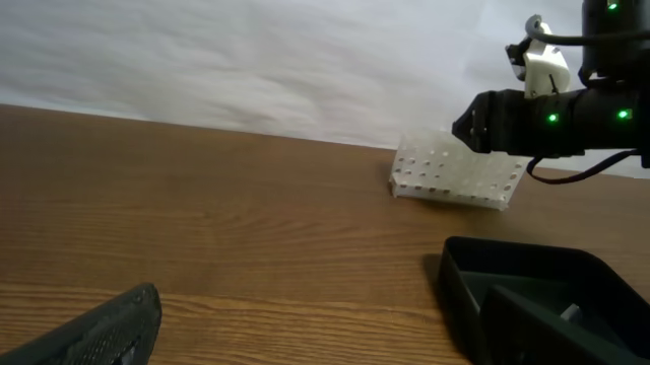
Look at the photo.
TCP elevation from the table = 17.4 centimeters
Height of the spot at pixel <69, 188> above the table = 0.0 centimeters
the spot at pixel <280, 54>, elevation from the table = 15.0 centimeters
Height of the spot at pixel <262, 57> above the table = 14.2 centimeters
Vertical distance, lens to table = 25.4 centimeters
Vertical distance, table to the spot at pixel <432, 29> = 22.4 centimeters
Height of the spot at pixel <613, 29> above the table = 25.9 centimeters
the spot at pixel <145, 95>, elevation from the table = 4.9 centimeters
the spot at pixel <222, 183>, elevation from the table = 0.0 centimeters
